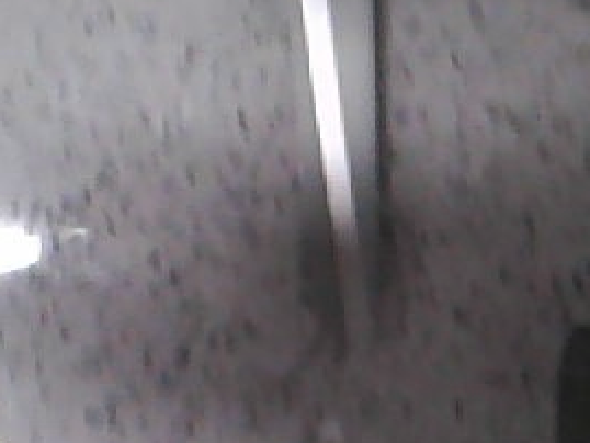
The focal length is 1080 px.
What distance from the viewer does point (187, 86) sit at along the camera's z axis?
7.14 inches

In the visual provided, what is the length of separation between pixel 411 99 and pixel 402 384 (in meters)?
0.049

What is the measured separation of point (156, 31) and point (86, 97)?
1.6cm

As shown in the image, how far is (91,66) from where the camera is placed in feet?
0.589

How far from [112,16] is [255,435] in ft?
0.249

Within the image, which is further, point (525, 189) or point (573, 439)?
point (525, 189)

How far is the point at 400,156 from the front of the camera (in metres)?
0.186

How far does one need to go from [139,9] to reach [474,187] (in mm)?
65

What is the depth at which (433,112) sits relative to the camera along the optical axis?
7.30 inches

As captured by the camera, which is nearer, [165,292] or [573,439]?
[573,439]

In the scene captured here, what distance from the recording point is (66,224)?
182 millimetres

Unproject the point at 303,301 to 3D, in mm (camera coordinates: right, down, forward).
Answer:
(1, 14, 187)

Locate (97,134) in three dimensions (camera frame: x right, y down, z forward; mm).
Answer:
(-33, -15, 181)

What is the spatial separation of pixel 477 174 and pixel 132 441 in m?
0.075

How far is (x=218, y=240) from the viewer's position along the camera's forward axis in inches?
7.27

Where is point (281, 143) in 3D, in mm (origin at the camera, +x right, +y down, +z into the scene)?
(-2, -13, 184)

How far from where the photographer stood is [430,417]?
191 mm

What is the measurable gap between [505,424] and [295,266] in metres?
0.046

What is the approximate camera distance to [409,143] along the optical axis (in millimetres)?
186

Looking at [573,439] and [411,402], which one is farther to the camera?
[411,402]

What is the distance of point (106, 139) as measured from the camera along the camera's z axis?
0.594 feet
